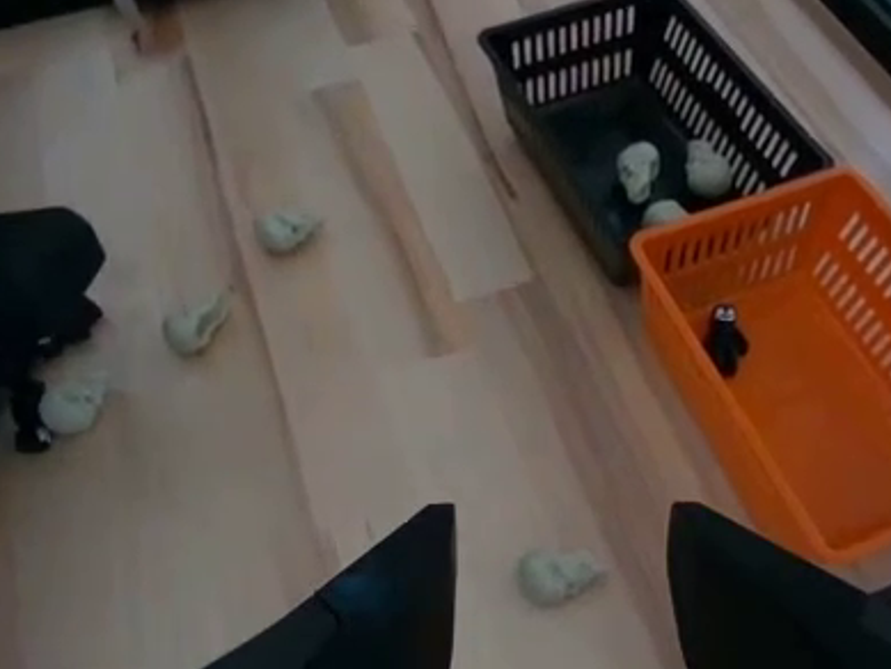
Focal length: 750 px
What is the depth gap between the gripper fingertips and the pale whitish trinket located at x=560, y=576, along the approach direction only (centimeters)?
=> 15.5 cm
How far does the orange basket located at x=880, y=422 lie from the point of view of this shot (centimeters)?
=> 33.1 cm
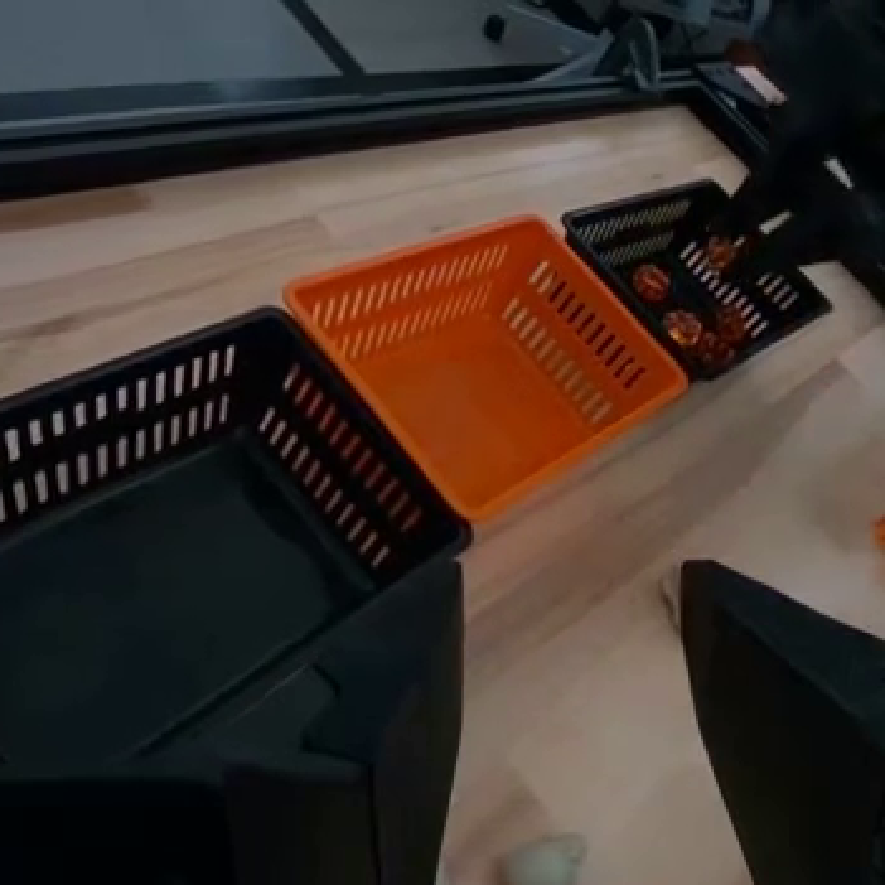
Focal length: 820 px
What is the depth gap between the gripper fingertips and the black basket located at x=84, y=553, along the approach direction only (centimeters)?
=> 14.6 cm
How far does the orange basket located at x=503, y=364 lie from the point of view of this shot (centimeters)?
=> 41.0 cm
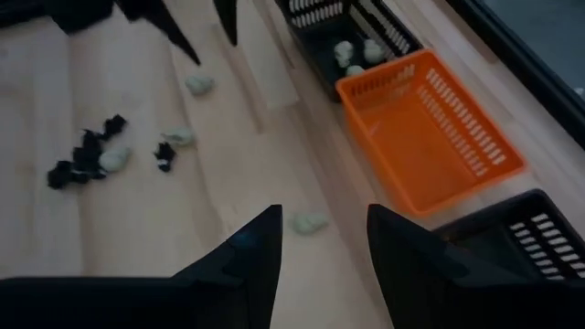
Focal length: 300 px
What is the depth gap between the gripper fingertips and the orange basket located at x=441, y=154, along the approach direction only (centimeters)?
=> 20.8 cm
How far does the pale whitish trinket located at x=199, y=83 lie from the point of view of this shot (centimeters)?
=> 36.5 cm
